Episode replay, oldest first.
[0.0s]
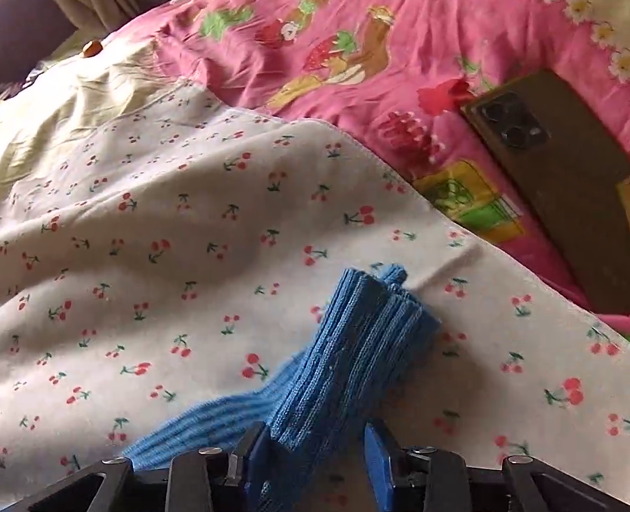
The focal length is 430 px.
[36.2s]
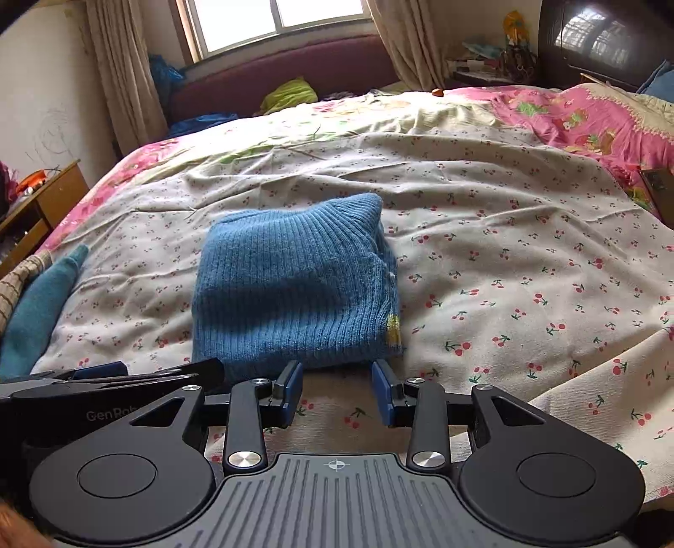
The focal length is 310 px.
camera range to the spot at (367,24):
161.2 cm.
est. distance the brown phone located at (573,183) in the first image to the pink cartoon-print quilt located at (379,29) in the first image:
23.6 cm.
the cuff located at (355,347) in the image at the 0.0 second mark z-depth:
15.3 cm.
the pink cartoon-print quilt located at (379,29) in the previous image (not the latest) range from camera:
36.8 cm.
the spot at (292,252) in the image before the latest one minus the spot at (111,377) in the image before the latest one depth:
4.9 cm.
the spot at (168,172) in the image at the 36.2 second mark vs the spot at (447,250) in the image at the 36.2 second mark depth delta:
38.5 cm.
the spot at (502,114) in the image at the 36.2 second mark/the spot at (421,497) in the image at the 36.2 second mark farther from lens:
The spot at (502,114) in the image at the 36.2 second mark.
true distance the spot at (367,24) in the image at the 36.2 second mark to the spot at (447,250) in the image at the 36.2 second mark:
225.0 cm.
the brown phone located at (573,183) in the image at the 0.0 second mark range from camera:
22.7 cm.
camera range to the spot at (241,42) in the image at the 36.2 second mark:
178.7 cm.
